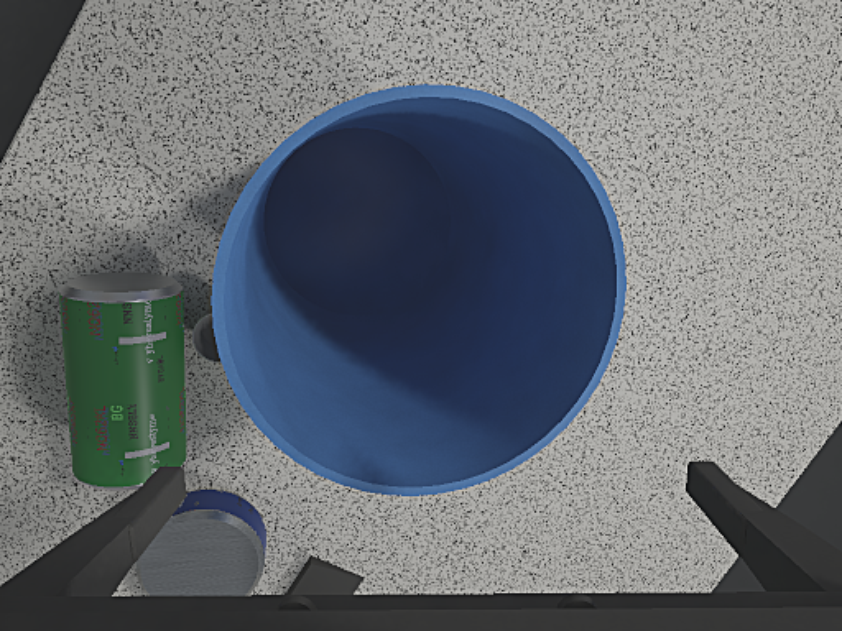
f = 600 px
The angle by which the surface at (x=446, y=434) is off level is 90°.
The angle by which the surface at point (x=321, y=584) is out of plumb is 78°.
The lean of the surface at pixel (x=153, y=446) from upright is 53°.
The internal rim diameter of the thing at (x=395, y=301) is 0.13 m.
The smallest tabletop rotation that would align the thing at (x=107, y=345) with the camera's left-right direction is 86°.
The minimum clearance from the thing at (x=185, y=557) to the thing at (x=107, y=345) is 0.04 m.
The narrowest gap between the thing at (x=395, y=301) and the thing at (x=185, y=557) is 0.15 m.
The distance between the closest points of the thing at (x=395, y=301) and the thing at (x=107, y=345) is 0.05 m.
